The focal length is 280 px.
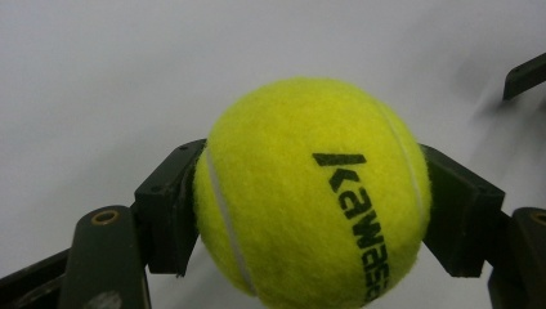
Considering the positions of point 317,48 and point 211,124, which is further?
point 317,48

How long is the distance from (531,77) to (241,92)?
0.212 meters

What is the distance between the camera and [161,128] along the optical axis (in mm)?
169

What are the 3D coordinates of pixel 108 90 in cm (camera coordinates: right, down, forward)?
(-10.1, -3.9, 17.2)

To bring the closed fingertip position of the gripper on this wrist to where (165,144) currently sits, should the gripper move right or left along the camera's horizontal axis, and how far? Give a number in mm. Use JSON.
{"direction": "left", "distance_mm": 74}

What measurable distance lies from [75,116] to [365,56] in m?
0.214

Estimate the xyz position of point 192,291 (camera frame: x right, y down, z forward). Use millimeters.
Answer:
(-39, 68, 137)

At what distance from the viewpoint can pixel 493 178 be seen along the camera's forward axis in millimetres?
206

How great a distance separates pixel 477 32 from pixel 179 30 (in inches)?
11.19

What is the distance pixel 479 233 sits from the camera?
2.82 inches

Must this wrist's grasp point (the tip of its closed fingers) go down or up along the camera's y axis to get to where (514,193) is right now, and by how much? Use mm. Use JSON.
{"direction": "down", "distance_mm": 23}

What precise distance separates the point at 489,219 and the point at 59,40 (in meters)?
0.239

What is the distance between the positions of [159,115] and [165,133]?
1.3 centimetres

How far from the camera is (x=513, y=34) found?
28.7cm

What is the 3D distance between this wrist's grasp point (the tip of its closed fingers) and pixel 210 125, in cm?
8.4

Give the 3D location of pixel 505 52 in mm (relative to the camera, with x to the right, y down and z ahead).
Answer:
(230, -100, 272)

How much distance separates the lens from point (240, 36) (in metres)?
0.211

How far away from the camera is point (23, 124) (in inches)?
6.06

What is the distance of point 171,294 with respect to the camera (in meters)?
0.135

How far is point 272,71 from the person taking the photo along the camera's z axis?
20.4 centimetres

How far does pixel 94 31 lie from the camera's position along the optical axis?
0.614 ft

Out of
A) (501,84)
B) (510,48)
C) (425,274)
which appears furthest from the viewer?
(510,48)

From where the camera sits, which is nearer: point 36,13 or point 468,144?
point 36,13

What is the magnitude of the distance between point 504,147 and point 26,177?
0.323 meters

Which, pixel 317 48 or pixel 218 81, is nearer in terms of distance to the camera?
pixel 218 81

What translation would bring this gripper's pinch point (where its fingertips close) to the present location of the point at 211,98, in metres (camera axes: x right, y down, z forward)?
(-0.050, -0.043, 0.072)

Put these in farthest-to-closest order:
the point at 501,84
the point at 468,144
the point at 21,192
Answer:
the point at 501,84 → the point at 468,144 → the point at 21,192
